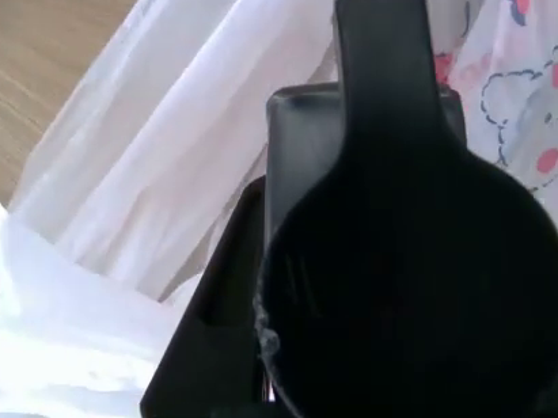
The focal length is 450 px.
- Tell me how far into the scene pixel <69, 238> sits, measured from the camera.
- I'd say 23.8 centimeters.
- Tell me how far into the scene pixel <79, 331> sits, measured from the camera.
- I'd say 13.5 centimeters.
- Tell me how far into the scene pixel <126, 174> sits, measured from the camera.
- I'd say 23.2 centimeters.
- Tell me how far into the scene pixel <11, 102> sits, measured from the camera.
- I'd say 39.5 centimeters.
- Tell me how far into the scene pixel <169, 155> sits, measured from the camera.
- I'd say 23.4 centimeters.
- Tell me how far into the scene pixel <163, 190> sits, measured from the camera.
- I'd say 24.5 centimeters.
